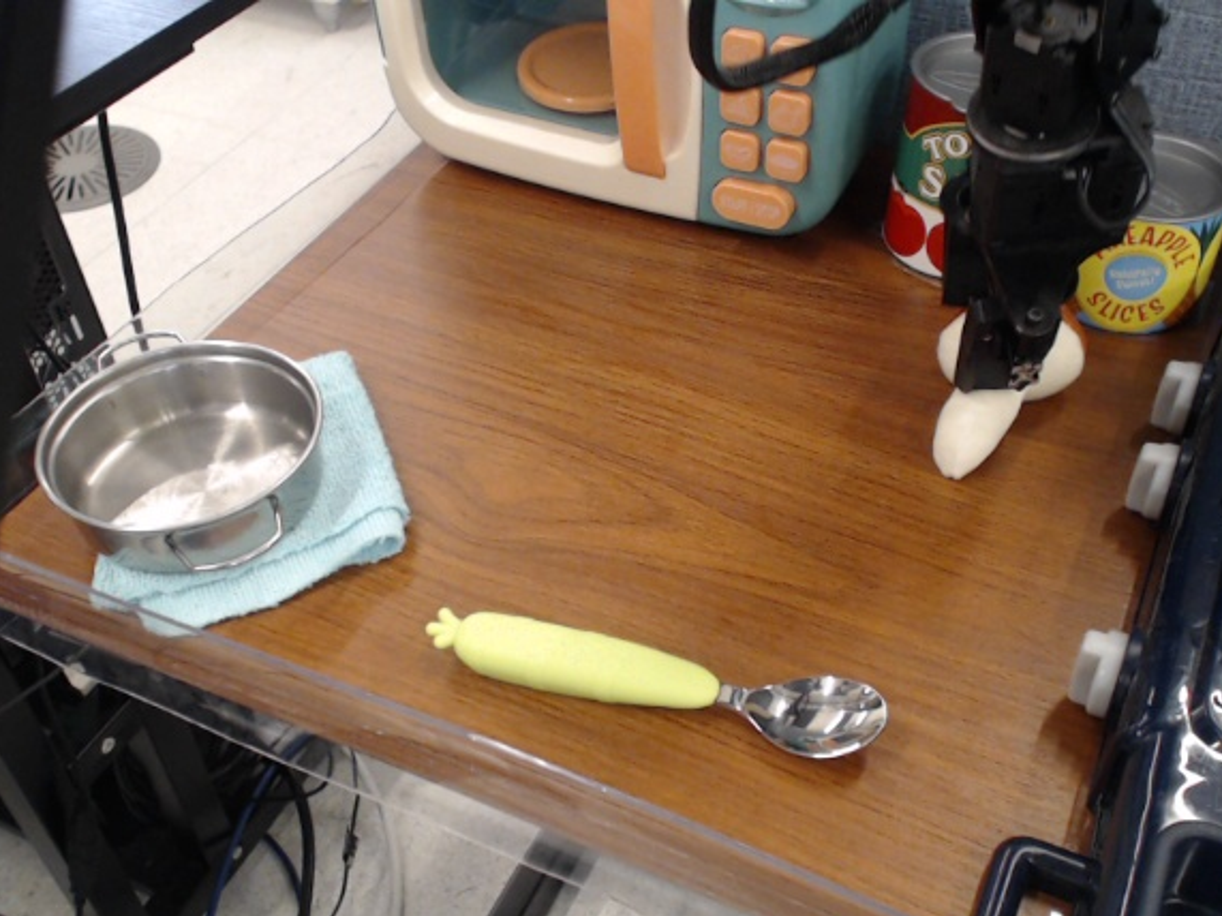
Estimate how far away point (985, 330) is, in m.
0.437
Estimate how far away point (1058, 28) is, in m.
0.370
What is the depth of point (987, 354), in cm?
44.8
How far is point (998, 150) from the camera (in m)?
0.395
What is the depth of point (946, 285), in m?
0.501
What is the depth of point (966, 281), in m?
0.500
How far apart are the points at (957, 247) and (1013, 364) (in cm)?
7.3
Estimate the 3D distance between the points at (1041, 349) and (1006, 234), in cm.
4.0
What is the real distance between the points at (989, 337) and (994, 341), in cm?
0.3
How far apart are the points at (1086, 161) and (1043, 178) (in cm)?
1.3
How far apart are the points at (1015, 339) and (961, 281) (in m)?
0.072
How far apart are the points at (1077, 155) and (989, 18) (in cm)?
4.9
